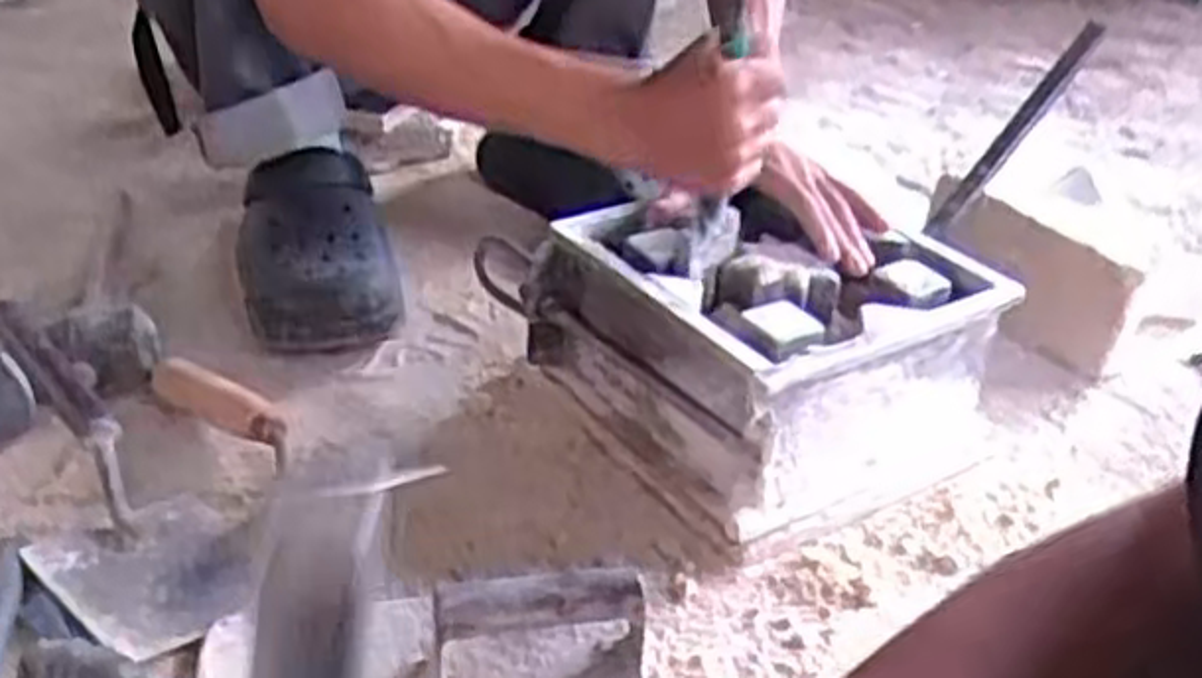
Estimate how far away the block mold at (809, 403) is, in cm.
89.3
